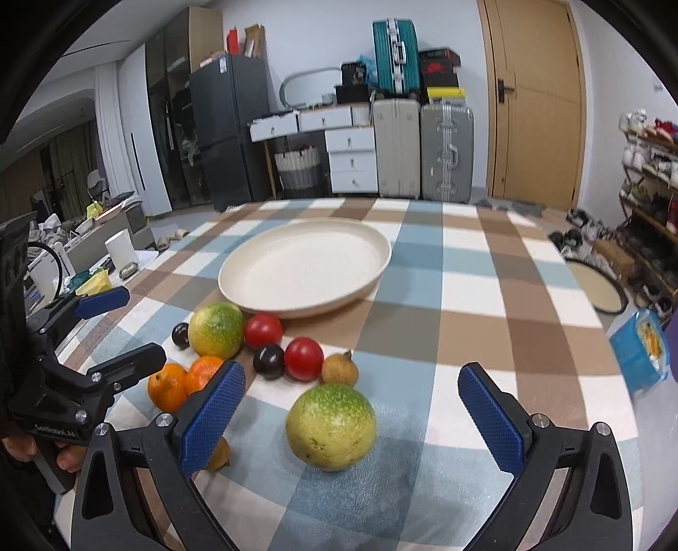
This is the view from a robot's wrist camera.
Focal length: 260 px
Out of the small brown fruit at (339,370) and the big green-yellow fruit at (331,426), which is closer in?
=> big green-yellow fruit
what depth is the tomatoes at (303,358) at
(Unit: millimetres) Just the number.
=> 169
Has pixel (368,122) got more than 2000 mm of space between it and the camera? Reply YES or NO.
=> NO
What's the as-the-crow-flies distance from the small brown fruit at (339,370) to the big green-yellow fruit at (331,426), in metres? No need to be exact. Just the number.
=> 0.06
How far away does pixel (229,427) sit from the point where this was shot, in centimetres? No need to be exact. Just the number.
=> 15
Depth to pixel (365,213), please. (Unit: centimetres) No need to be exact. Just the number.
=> 44
